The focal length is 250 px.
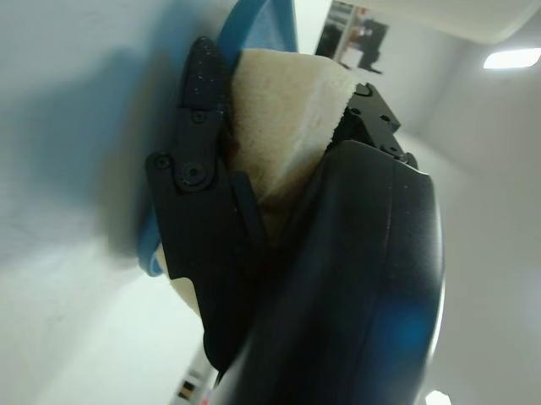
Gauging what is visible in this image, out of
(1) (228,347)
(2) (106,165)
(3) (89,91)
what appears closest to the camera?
(1) (228,347)

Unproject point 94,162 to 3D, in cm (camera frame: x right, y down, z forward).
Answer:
(-6.8, -1.5, 10.3)

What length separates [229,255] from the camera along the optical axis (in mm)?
72

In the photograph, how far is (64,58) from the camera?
76 mm

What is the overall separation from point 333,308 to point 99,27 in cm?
10.8

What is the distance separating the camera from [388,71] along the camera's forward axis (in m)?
3.35

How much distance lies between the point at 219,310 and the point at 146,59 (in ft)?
0.33

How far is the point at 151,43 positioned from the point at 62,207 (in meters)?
0.07

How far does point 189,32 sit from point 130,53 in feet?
0.12

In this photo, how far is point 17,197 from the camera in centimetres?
8.2

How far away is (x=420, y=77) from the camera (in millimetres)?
3440

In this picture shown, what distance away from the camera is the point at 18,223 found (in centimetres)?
8.6

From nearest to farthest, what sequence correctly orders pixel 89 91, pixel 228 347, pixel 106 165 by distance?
1. pixel 228 347
2. pixel 89 91
3. pixel 106 165

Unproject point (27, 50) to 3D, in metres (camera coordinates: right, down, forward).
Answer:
(-0.063, -0.040, 0.066)

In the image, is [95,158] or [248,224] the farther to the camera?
[95,158]

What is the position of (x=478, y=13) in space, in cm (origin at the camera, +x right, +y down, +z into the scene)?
(13.3, -11.3, 14.9)

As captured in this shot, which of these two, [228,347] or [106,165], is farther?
[106,165]

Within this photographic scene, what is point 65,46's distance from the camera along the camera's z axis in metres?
0.07

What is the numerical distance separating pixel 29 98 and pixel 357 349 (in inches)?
4.24

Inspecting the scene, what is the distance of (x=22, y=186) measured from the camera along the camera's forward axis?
8.2cm

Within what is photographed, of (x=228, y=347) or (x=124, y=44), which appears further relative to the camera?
(x=124, y=44)

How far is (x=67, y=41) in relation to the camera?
0.07 m

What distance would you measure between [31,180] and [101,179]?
0.03m
